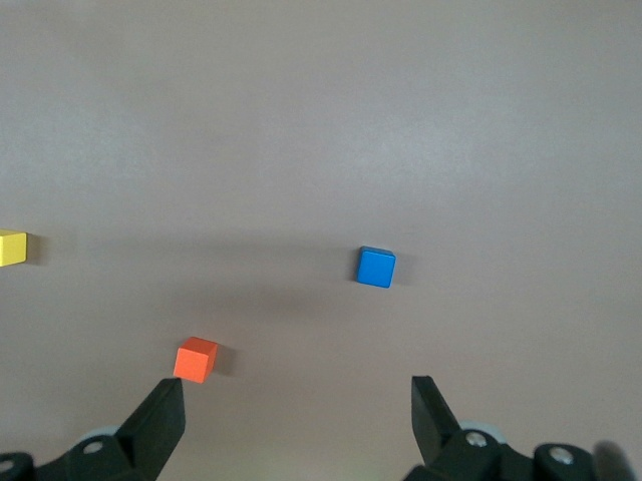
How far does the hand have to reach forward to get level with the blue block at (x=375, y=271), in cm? About 40.9 cm
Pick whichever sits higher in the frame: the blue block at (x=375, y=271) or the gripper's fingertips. The blue block at (x=375, y=271)
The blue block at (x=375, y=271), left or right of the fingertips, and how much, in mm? Right 92 mm
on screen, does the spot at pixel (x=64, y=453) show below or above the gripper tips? Below
